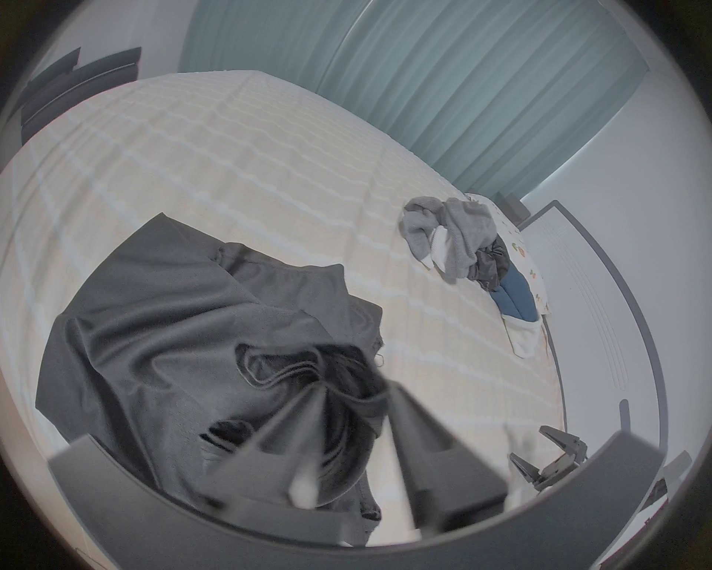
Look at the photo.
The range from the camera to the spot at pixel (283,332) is 5.1 inches.
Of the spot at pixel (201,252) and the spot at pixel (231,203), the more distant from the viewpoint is the spot at pixel (231,203).
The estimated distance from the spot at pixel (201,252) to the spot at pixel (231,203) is 3.6 inches.
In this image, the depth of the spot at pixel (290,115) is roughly 17.0 inches.
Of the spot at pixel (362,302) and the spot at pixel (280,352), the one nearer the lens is the spot at pixel (280,352).
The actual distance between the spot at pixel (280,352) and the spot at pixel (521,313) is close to 21.3 inches.
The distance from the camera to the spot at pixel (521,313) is 15.2 inches.
